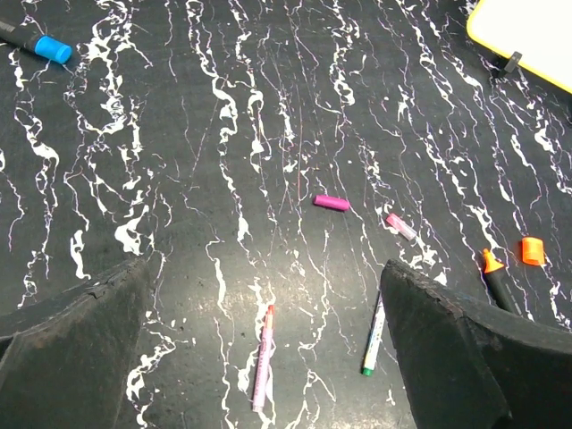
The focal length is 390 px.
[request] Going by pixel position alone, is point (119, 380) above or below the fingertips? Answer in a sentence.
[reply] Point (119, 380) appears below the fingertips in the picture.
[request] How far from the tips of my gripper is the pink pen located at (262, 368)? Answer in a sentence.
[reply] I estimate 279 millimeters.
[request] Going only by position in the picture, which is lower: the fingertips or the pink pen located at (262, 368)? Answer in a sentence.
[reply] In the picture, the pink pen located at (262, 368) appears lower than the fingertips.
